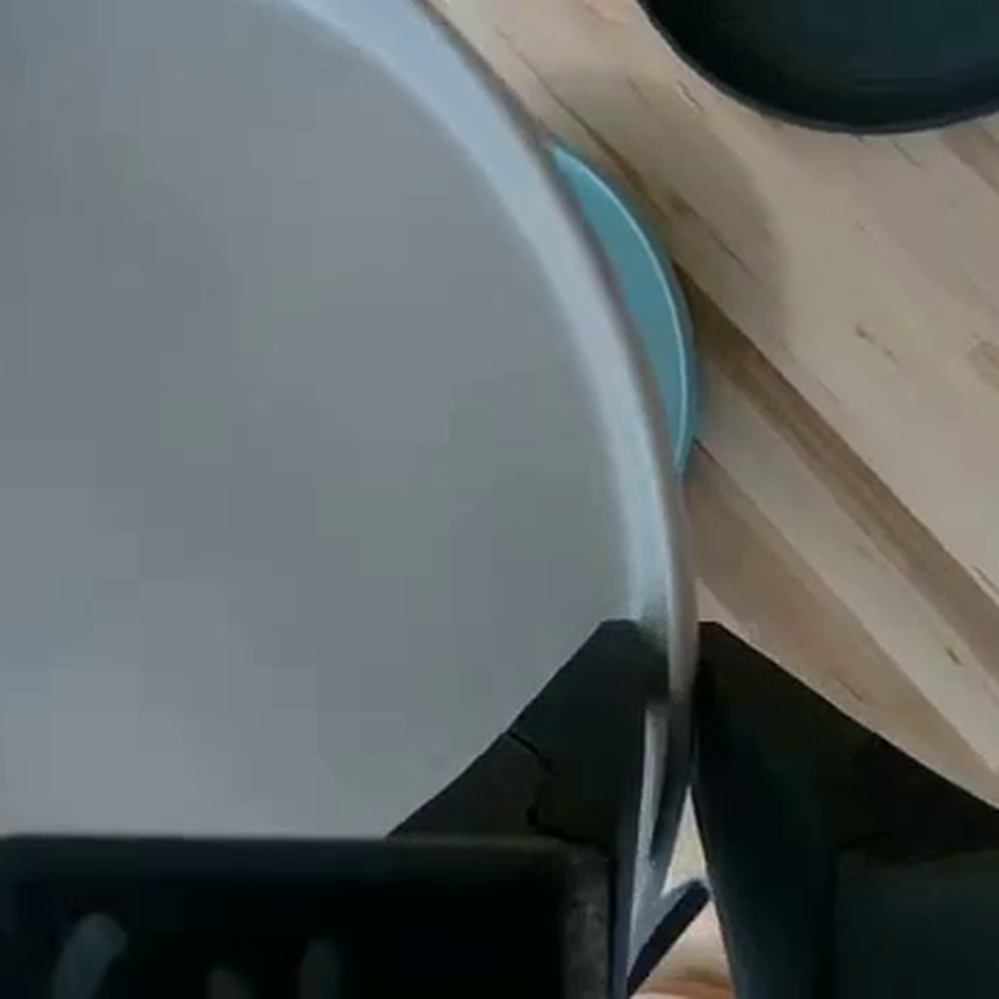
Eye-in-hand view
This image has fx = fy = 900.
### To put the white plate at pixel column 184, row 475 dead centre, is aiming the camera a bit more to the left the correct fix?
yes

### If the robot turns its camera a little to the right, does the white plate at pixel column 184, row 475 move toward the middle of the view?
no

